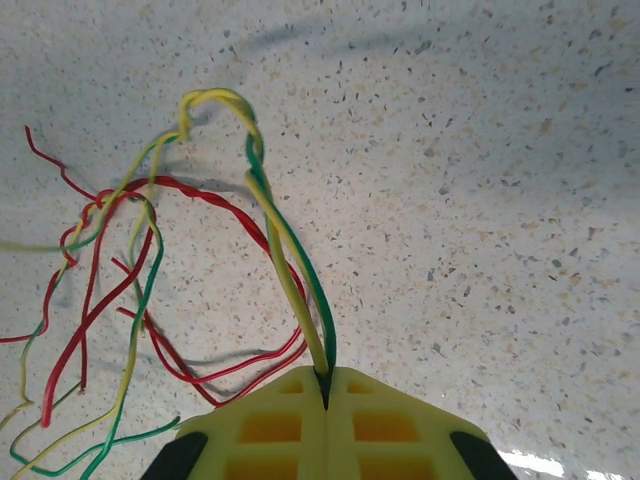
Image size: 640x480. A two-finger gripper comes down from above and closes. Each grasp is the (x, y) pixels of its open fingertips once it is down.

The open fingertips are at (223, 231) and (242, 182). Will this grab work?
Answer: Yes

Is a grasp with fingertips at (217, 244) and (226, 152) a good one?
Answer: Yes

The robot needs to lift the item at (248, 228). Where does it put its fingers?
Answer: [[201, 222], [217, 169]]

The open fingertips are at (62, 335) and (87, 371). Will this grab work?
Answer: Yes

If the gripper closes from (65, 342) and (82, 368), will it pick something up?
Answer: Yes

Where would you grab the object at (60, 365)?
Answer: [[62, 345], [81, 372]]

